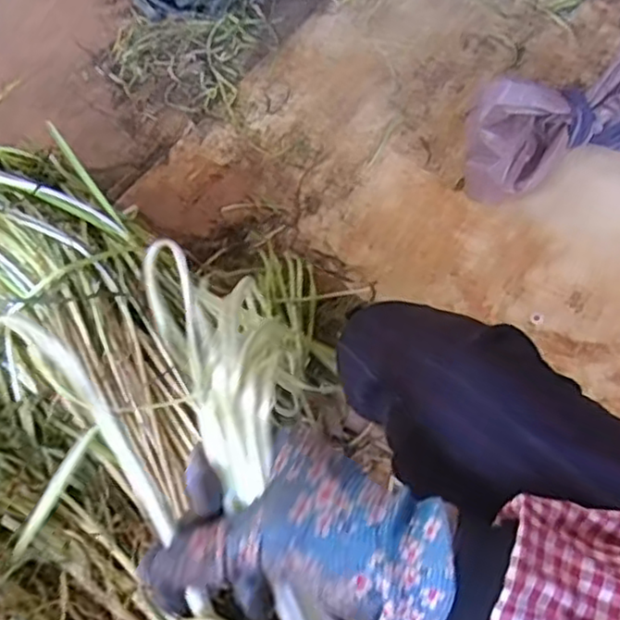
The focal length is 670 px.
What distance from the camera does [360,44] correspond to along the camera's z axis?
40.00 inches

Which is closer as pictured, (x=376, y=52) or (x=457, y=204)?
(x=457, y=204)

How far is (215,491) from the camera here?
0.320 m

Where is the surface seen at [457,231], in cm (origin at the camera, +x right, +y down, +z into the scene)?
(19.2, -10.2, 85.9)

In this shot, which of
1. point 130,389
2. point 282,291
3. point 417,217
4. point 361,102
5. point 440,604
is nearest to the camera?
point 440,604

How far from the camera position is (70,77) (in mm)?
1037

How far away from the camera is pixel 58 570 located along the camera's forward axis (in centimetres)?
50.1

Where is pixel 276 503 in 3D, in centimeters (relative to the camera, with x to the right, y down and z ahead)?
(-1.4, 8.4, 29.7)

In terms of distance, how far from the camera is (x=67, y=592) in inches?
19.39

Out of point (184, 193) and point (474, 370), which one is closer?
point (474, 370)

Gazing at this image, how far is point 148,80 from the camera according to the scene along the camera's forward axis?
1.003 meters

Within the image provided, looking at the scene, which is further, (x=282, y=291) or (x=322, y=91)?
(x=322, y=91)

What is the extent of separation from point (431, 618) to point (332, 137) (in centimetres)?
75.9

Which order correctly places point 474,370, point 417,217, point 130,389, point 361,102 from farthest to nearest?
point 361,102 > point 417,217 > point 130,389 > point 474,370

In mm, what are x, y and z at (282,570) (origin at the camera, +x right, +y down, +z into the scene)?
(-11, 111, 293)

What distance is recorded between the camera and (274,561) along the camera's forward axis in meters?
0.292

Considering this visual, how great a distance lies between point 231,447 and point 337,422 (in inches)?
16.22

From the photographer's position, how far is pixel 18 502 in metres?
0.516

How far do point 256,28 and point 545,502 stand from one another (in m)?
0.947

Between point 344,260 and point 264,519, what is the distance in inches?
23.02

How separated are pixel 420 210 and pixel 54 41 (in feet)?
2.182

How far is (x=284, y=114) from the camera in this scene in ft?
3.182

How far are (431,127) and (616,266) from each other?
1.046 feet
